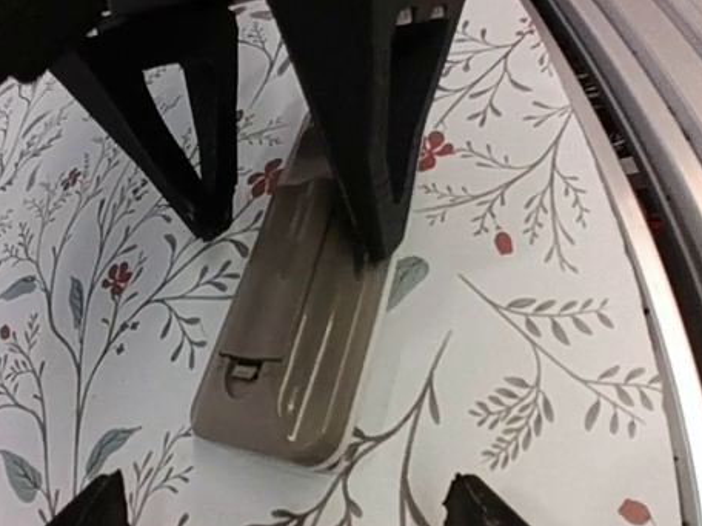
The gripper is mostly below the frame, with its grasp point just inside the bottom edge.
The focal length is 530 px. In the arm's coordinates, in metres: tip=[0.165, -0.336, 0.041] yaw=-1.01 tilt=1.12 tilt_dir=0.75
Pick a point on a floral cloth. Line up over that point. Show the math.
Floral cloth: pixel (10, 328)
Going straight down, the gripper lands at: (341, 520)
Gap right in the image ~ -0.151 m
Gap up in the image ~ 0.081 m
Image right, in the arm's axes = (cos(yaw), sin(yaw)) = (cos(-1.01), sin(-1.01)) = (0.532, -0.847)
Image up, in the arm's axes = (-sin(yaw), cos(yaw)) = (0.847, 0.532)
Move = gap right * image right + gap up * image up = -0.151 * (0.532, -0.847) + 0.081 * (0.847, 0.532) = (-0.012, 0.171) m
Goal = tip + move = (0.165, -0.336) + (-0.012, 0.171) = (0.153, -0.165) m
Distance to move = sqrt((-0.012)**2 + 0.171**2) = 0.171 m
Already lined up (within 0.02 m)? 0.171 >= 0.02, so no
